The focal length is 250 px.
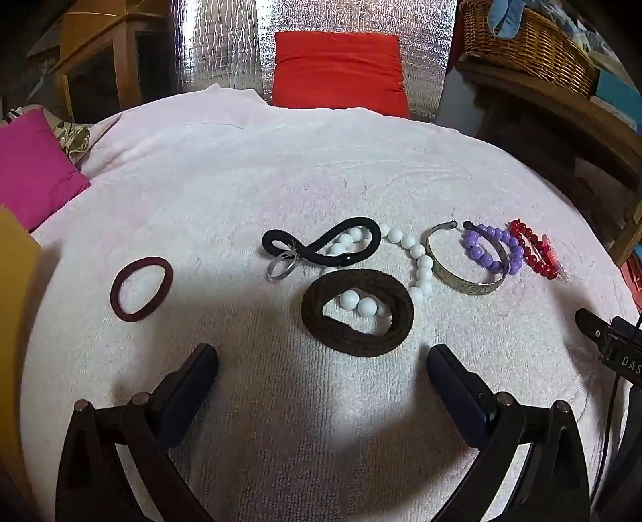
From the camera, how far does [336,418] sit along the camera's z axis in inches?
3.42

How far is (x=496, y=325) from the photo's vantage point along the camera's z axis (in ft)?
0.374

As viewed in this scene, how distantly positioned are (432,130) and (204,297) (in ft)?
1.753

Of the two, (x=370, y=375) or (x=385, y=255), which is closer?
(x=370, y=375)

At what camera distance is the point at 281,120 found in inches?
14.83

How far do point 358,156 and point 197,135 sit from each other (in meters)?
0.296

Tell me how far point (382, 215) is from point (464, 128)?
0.994 metres

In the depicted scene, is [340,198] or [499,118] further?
[499,118]

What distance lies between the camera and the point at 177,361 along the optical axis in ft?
0.328

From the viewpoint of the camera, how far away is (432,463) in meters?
0.071

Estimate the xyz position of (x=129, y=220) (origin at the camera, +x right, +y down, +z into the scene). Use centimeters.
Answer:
(-17.6, -5.1, 17.2)

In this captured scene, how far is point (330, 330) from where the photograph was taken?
104 millimetres

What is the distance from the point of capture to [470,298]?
0.412 feet

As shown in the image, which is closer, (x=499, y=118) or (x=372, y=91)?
(x=372, y=91)

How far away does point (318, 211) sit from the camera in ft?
0.562

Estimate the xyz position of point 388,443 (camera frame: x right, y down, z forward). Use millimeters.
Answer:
(27, 66, 79)

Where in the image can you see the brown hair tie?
[321,333]

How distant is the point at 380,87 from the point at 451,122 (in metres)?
0.433
